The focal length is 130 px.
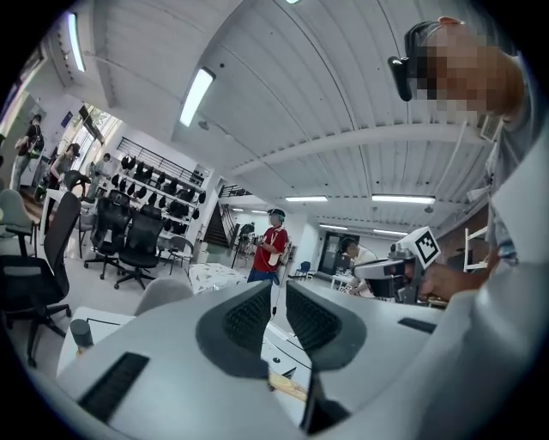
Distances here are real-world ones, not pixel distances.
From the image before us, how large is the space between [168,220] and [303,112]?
3.106 meters

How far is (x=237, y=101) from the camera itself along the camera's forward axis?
4.763ft

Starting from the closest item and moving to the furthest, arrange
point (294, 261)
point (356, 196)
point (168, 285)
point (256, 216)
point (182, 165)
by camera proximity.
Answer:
point (168, 285) → point (356, 196) → point (294, 261) → point (256, 216) → point (182, 165)

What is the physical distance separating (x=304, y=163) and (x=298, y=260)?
3660 mm

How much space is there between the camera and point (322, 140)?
174.3 cm

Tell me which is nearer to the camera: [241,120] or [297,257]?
[241,120]

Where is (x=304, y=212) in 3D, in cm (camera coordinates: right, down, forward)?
(117.6, -29.5, 518.8)

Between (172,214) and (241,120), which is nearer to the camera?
(241,120)

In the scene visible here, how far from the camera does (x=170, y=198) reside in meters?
2.244

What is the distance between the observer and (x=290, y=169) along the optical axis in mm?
2899

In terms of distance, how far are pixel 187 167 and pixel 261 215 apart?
607.9 centimetres

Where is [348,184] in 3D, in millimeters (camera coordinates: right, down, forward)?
(1659, -814, 2685)

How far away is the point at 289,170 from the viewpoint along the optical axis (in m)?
2.930

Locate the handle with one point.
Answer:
(287, 388)

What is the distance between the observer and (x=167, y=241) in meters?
2.196

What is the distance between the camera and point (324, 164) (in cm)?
235.2

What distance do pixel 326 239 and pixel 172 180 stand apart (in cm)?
622.8

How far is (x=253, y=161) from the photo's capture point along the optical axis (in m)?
2.936
